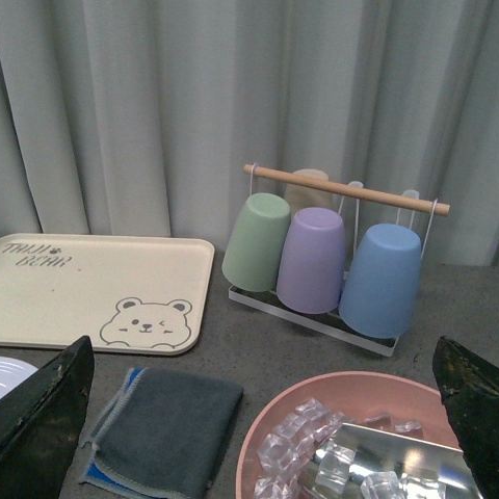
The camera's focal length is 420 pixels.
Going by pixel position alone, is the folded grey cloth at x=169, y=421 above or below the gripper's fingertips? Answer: below
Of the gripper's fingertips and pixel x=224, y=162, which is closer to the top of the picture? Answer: pixel x=224, y=162
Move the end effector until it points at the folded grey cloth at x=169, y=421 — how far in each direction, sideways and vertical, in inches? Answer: 2.3 inches left, 10.5 inches down
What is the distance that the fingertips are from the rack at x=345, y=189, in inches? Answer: 17.5 inches
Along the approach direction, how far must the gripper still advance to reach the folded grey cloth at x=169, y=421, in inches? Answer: 7.3 inches
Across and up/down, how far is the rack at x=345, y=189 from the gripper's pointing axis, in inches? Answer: 5.7 inches right, 4.5 inches down
